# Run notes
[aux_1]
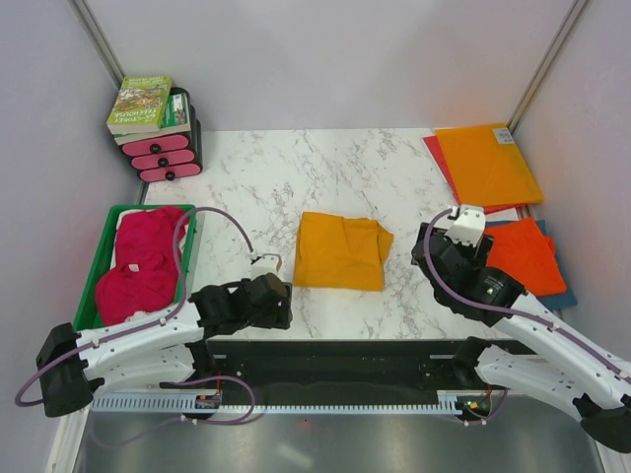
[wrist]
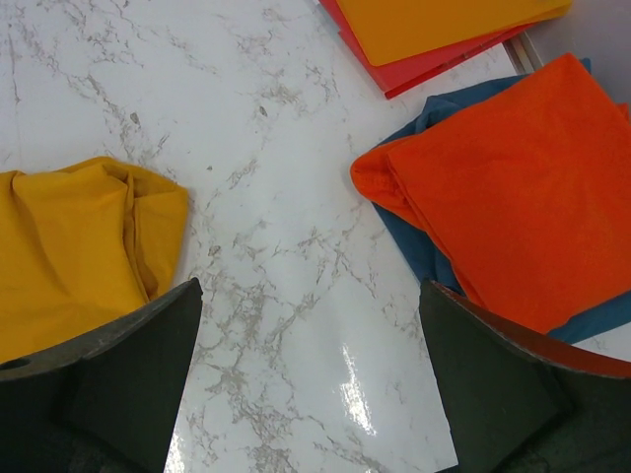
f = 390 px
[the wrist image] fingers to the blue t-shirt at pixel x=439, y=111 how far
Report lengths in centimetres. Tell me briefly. 25.2 cm from the fingertips.
